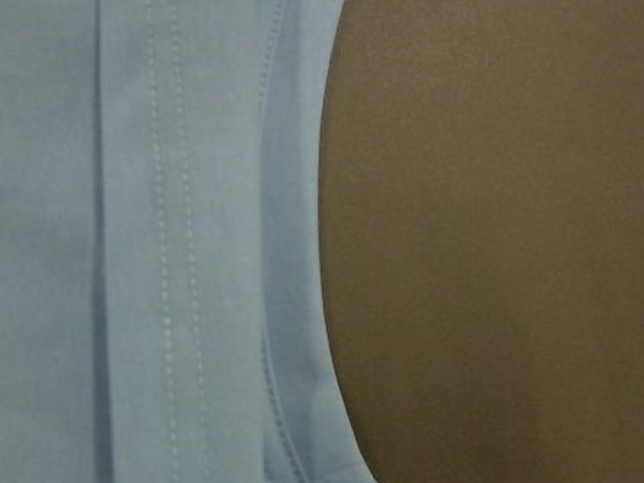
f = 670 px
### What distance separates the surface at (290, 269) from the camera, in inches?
Depth: 6.5 in.

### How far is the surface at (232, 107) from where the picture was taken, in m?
It's roughly 0.169 m from the lens.

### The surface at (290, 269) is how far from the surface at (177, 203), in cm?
Just about 3.2 cm.

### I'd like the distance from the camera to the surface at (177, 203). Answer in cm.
About 16.1 cm from the camera.

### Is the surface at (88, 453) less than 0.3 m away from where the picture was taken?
Yes

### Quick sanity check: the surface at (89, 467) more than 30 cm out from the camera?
No

